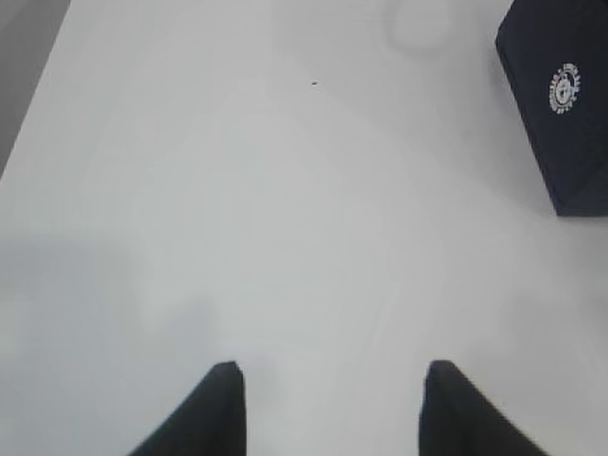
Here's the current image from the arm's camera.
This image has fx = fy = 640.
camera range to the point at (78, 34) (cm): 53.5
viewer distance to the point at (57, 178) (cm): 42.8
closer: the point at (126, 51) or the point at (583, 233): point at (583, 233)
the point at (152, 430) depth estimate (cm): 31.9
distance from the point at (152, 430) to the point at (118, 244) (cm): 12.4
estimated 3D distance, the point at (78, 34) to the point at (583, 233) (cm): 42.0
